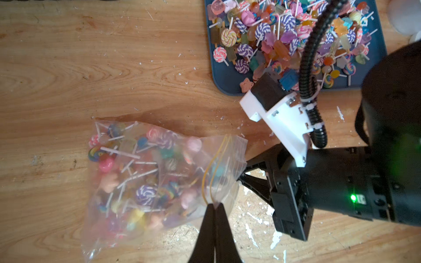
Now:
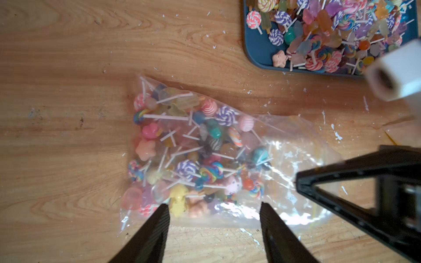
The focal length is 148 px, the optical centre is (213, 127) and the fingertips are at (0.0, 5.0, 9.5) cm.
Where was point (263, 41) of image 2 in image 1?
[231, 71]
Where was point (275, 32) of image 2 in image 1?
[240, 62]
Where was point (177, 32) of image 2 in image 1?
[153, 75]
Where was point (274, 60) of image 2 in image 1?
[241, 87]
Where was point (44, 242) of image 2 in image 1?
out of view
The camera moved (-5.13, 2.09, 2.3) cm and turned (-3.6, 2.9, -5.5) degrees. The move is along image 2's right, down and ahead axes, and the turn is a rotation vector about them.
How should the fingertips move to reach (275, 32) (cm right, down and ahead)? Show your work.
Same point in image 1: (240, 62)
Lens distortion: small
Without the rotation = (240, 62) rotated by (3.6, -2.9, 5.5) degrees = (240, 54)
Disparity in x = 240 - 275 = -35 px
Pixels from centre = 240 - 213 = 27 px
Depth = (focal length * move right - pixels from centre * move ahead) / disparity = (148 * (-5.13) - 27 * 2.3) / (-35) = (-759.24 - 62.1) / (-35) = -821.34 / (-35) = 23.5 cm
Right of the camera ≈ 9.9 cm
Down from the camera ≈ -14.1 cm
Offset = (right, down, depth) - fingertips = (9.9, -14.1, 23.5) - (0.0, 5.0, 9.5) = (9.9, -19.1, 14.0) cm
Between the fingers? no
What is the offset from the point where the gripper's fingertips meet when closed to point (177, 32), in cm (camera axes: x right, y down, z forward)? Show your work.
Same point in image 1: (153, 75)
Lens distortion: small
Without the rotation = (153, 75) rotated by (3.6, -2.9, 5.5) degrees = (148, 57)
Disparity in x = 148 - 177 = -29 px
Pixels from centre = 148 - 213 = -65 px
Depth = (focal length * move right - pixels from centre * move ahead) / disparity = (148 * (-5.13) - (-65) * 2.3) / (-29) = (-759.24 - (-149.5)) / (-29) = -609.74 / (-29) = 21.0 cm
Right of the camera ≈ -5.0 cm
Down from the camera ≈ -12.7 cm
Offset = (right, down, depth) - fingertips = (-5.0, -12.7, 21.0) - (0.0, 5.0, 9.5) = (-5.0, -17.7, 11.5) cm
Between the fingers? no
